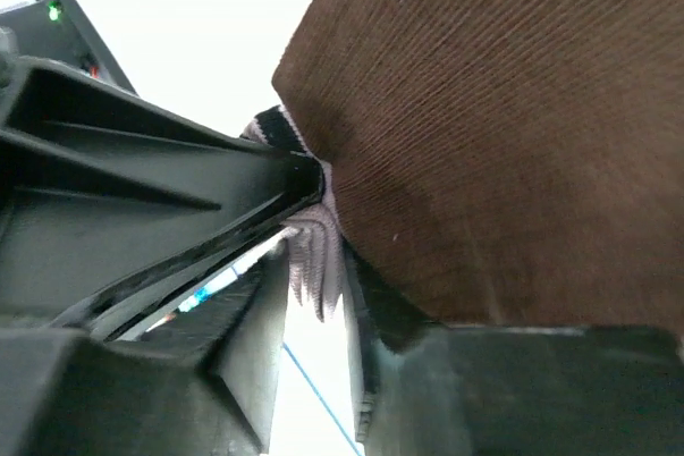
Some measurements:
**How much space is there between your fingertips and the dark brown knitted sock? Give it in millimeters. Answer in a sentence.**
The gap from the gripper tips to the dark brown knitted sock is around 89 mm.

